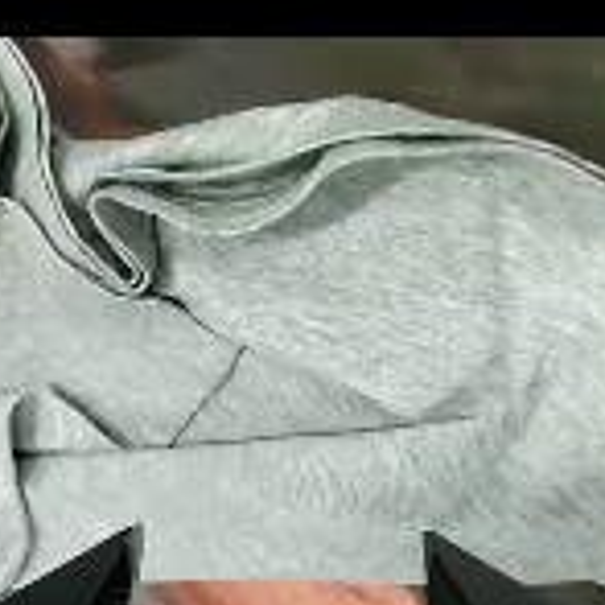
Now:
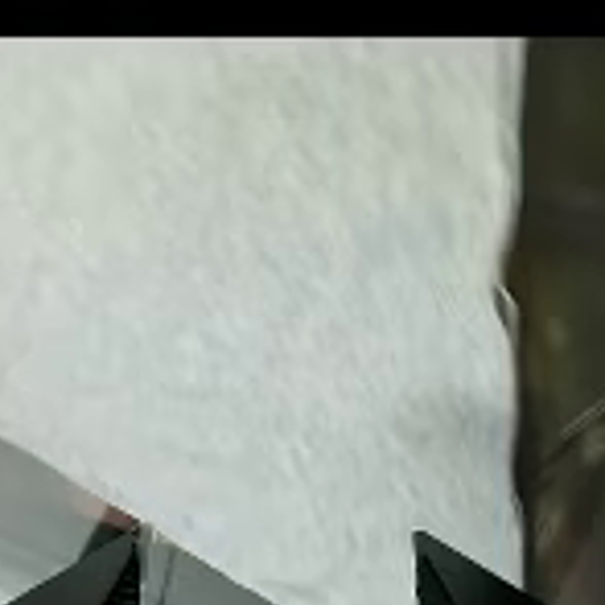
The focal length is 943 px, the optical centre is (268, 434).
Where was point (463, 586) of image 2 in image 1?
on the gripper
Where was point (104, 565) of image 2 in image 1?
on the gripper
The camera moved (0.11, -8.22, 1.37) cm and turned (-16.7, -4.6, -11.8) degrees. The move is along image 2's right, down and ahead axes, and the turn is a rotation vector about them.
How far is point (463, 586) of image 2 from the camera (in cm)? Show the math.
In image 1: it moves with the camera, so can't triangulate
Depth ≈ 17.0 cm
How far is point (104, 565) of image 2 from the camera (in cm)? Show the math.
In image 1: it moves with the camera, so can't triangulate
Depth ≈ 18.1 cm
